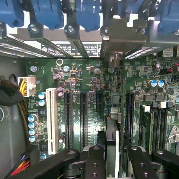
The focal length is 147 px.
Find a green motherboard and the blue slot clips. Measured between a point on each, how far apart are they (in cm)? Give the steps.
Green motherboard: pixel (98, 92), depth ≈ 19.3 cm
Blue slot clips: pixel (87, 14), depth ≈ 7.1 cm
Difference in the image plane ≈ 4.0 cm
Depth difference = 19.3 - 7.1 = 12.2 cm
Distance = √(difference in the image plane² + depth difference²) = √(4.0² + 12.2²) = 12.8 cm
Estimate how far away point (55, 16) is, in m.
0.070
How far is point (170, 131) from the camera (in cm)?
20.7
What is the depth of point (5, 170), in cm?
15.9
